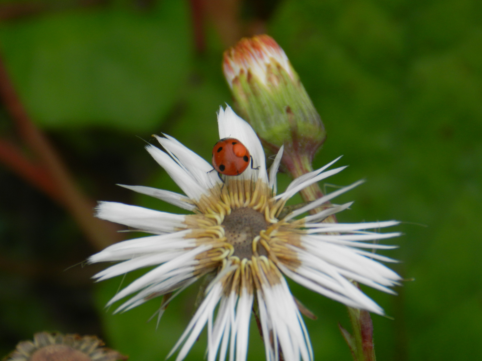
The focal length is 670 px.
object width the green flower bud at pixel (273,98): 0.011 meters
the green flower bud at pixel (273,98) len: 0.022 meters
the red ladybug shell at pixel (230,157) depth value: 0.094 meters
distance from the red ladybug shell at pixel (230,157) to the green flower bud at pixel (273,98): 0.015 meters
